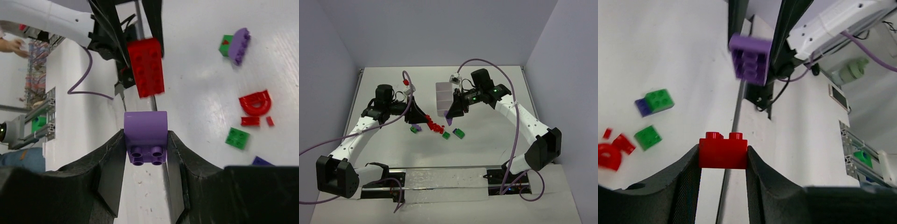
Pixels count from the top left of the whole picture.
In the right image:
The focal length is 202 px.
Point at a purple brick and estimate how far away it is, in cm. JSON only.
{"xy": [750, 57], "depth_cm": 16.1}
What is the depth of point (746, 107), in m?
0.521
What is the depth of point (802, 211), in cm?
3.7
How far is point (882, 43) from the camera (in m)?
0.813
